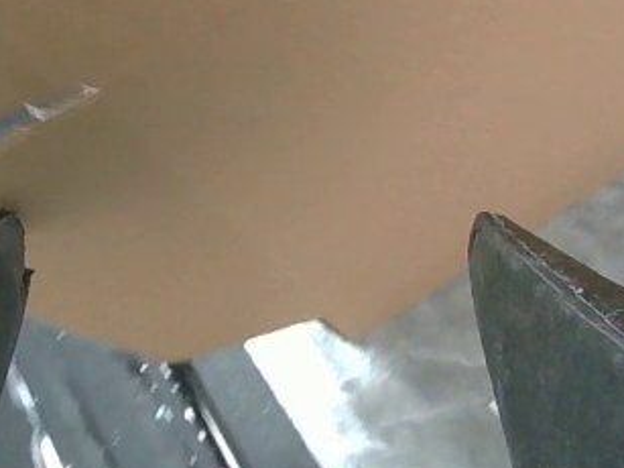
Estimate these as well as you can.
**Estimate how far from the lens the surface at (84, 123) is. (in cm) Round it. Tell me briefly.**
The z-distance from the camera to the surface at (84, 123) is 14cm.

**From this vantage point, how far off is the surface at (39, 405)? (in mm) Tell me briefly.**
From the viewpoint of this photo, the surface at (39, 405) is 367mm away.

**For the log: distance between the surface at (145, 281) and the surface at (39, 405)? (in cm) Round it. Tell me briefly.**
distance from the surface at (145, 281) to the surface at (39, 405) is roughly 20cm

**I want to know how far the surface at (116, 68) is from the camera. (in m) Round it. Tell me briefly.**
The surface at (116, 68) appears at a camera distance of 0.13m.

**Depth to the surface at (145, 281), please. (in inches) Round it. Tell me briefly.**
The surface at (145, 281) appears at a camera distance of 8in.

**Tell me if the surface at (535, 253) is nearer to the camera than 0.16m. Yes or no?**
Yes.

